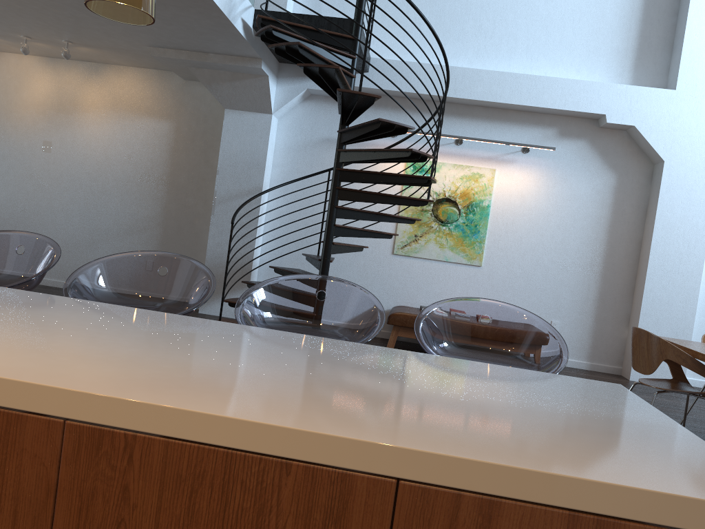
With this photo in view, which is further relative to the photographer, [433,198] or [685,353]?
[433,198]

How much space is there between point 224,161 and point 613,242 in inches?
190

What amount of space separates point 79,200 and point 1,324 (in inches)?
285

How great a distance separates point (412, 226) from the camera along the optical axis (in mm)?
7571

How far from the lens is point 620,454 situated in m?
1.08

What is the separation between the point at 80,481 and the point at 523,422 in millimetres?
813

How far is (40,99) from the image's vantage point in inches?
318

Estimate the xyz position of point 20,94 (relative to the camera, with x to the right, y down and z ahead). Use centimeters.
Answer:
(-441, -226, 810)

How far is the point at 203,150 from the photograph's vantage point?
7849 millimetres

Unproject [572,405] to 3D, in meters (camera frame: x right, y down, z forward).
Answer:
(0.51, 0.33, 1.42)

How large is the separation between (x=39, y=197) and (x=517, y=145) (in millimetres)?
6187

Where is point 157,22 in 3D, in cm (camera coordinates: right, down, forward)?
(-189, -235, 592)

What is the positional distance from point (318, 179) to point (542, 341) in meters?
5.77

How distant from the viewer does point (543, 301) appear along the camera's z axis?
7433 mm

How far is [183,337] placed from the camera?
158 centimetres

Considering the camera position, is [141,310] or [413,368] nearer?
[413,368]

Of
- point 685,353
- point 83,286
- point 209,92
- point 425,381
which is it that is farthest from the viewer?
point 209,92

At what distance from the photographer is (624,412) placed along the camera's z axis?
4.64 ft

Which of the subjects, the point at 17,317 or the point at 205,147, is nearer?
the point at 17,317

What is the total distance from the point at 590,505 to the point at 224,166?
7045 mm

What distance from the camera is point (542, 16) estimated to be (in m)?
7.35

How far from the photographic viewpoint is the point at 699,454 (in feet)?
3.76

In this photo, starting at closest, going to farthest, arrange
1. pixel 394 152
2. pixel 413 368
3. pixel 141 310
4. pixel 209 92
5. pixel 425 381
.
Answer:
pixel 425 381 < pixel 413 368 < pixel 141 310 < pixel 394 152 < pixel 209 92
